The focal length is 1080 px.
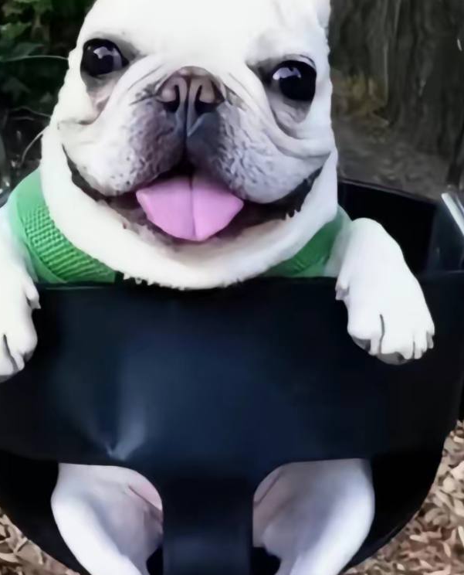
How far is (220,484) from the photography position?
0.63m

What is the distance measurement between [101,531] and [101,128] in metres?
0.29

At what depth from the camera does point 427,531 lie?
1.63 meters

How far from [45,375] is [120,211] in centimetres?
11

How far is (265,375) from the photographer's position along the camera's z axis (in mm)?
622

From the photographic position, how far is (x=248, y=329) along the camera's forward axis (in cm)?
62

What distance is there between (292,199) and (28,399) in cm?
20

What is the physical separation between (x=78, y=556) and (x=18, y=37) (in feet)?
3.21

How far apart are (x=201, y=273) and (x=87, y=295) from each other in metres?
0.07

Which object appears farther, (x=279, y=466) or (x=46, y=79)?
(x=46, y=79)

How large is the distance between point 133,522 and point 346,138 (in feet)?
3.17

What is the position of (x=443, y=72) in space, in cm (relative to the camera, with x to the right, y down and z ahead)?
(32, -32, 162)

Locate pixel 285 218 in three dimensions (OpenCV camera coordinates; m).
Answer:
(0.03, -0.04, 0.65)

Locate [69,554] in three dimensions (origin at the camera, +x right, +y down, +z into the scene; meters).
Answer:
(-0.11, 0.19, 0.77)

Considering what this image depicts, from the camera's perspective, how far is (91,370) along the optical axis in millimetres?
625

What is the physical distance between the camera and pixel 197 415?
0.62 meters

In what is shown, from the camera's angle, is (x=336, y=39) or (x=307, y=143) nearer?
(x=307, y=143)

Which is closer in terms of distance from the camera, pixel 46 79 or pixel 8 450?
pixel 8 450

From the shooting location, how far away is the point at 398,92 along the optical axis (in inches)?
62.7

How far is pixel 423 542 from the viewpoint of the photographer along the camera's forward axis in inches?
63.9

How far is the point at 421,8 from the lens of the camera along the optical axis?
158cm
